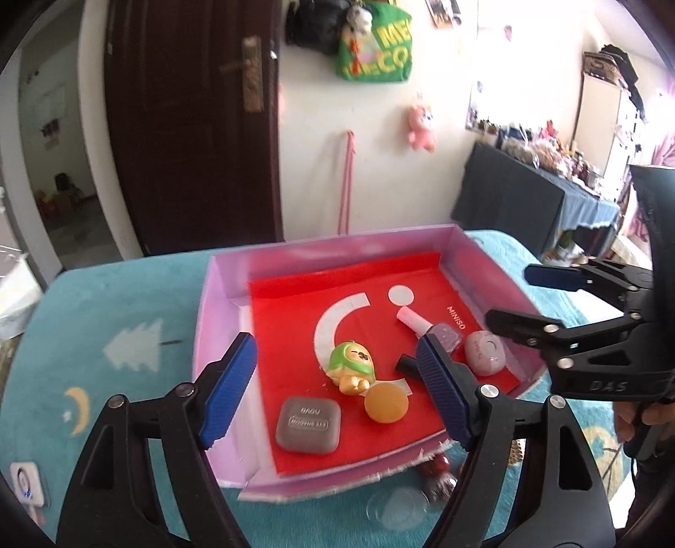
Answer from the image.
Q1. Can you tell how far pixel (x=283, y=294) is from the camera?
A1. It's roughly 29.5 cm from the lens.

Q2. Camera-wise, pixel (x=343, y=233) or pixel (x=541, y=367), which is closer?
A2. The closer one is pixel (x=541, y=367).

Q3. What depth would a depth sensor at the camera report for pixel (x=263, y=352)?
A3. 24.2 cm, roughly.

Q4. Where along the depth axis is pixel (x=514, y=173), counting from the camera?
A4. Estimated at 99.0 cm.

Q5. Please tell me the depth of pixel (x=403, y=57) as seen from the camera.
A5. It's 75.4 cm away.

